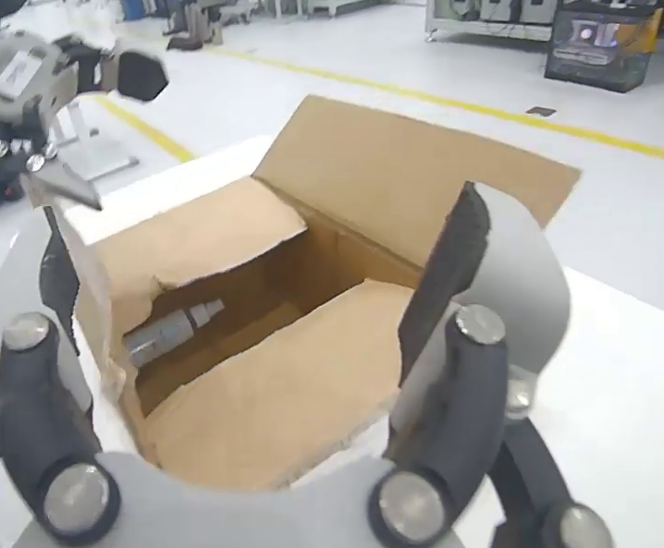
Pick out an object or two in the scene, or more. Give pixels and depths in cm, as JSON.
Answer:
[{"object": "bottle", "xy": [167, 330], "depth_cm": 48.1}, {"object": "box", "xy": [327, 284], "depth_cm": 47.6}]

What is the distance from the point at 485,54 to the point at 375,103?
1.236 m

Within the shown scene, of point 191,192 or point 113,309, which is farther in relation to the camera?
point 191,192

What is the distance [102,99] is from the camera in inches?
123.40

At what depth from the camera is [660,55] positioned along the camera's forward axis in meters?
3.009

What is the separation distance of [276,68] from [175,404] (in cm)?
357.3

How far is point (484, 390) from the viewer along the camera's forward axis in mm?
78

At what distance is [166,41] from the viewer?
14.646 ft

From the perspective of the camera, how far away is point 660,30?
310.3 cm

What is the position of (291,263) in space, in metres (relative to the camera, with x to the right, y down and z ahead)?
(-0.048, -0.011, 0.511)

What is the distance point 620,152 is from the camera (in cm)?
209.4

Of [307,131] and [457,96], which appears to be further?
[457,96]

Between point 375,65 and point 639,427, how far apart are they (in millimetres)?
3345

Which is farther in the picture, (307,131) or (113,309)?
(307,131)

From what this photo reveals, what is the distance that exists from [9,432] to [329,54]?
13.151ft

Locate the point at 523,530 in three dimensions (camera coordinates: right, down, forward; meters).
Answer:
(0.032, 0.043, 0.085)

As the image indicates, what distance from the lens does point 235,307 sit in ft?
1.742

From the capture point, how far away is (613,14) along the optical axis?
8.080 ft
